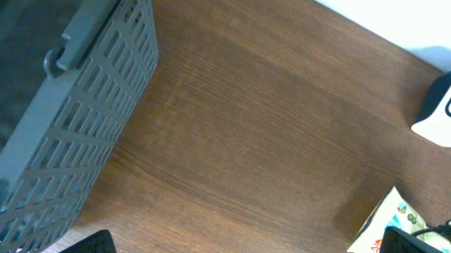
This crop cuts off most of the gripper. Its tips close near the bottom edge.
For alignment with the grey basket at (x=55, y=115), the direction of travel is left.
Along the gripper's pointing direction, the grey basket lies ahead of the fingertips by 127 millimeters.
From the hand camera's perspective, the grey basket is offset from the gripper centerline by 3 millimeters up.
